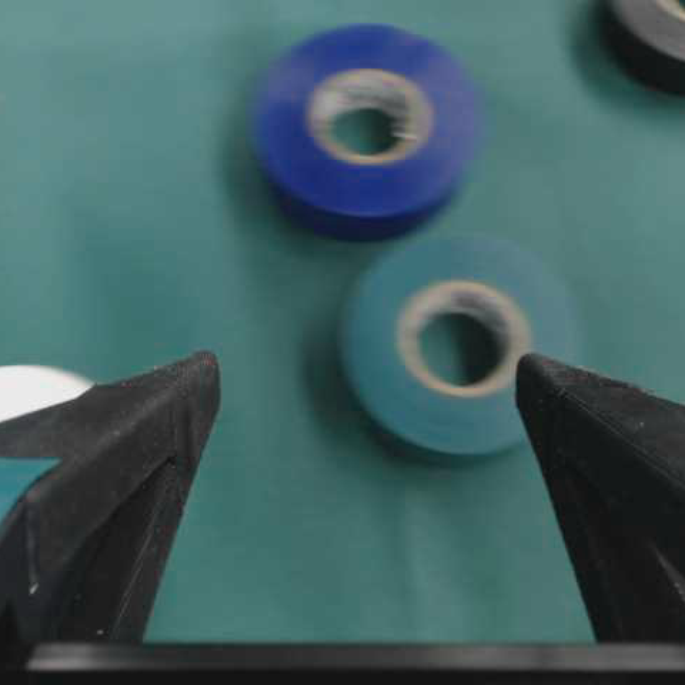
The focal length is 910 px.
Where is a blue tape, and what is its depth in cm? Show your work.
Position in the image: (348, 200)
Edges: (266, 83), (459, 179)
Span in pixels = √((459 − 266)² + (179 − 83)²) = 216 px
Real span ≈ 7.2 cm
Distance from the camera = focal length × real span ÷ span in pixels = 910 × 7.2 ÷ 216 = 30.3 cm
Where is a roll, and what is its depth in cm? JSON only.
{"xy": [681, 46], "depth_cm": 31.3}
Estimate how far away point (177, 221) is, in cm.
29.9
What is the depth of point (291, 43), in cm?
32.7
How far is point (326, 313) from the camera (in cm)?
29.0
